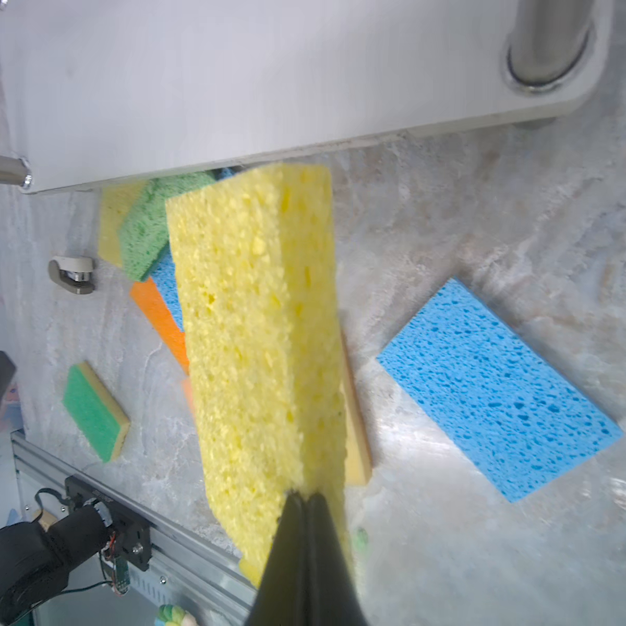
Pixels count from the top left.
Planning a pinch grasp on the blue sponge at 504,405: how wide is it? Tell me briefly.

7.3 cm

Can you estimate how far the yellow sponge at 250,229 is from the blue sponge at 504,405? Tell me briefly.

Best guess: 20.2 cm.

How much distance separates the camera from the yellow sponge at 250,229? Tell me briefly.

Approximately 8.5 cm.

